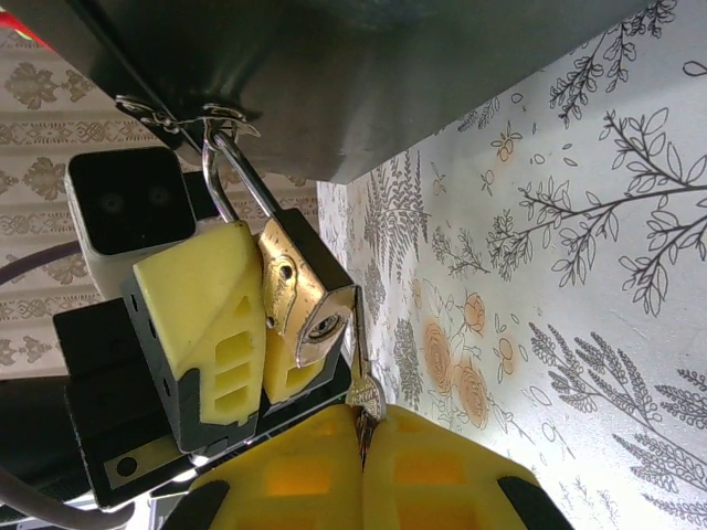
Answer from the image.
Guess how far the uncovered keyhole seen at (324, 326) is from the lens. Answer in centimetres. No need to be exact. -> 10 cm
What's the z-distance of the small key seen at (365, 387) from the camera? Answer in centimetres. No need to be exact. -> 9 cm
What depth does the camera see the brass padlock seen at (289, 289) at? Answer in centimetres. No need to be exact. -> 10 cm
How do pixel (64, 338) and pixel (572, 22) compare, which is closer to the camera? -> pixel (572, 22)
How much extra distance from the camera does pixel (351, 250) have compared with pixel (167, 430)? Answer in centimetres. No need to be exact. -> 29 cm
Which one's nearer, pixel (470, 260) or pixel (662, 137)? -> pixel (662, 137)
